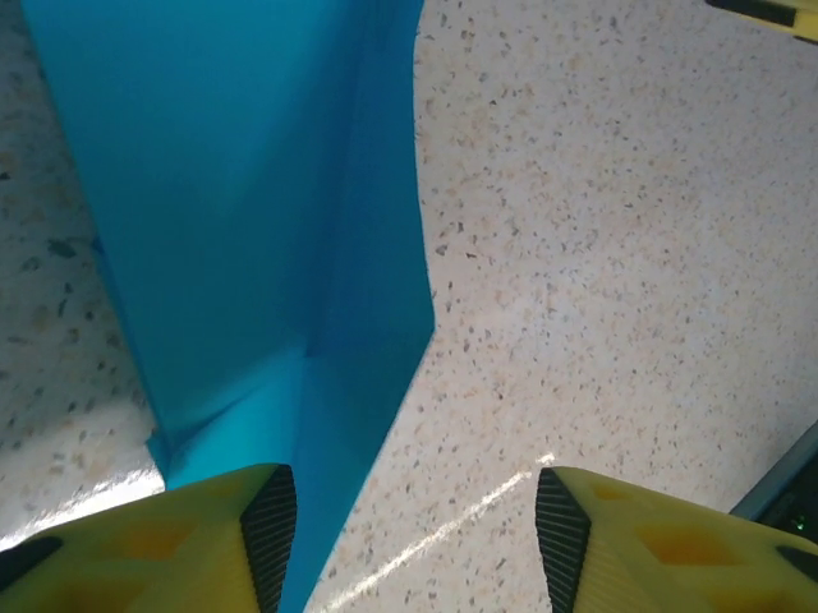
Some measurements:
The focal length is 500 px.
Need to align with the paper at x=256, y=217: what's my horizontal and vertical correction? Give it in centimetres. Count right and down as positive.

(-3.9, -3.7)

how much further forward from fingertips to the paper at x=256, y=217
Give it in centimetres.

5.0

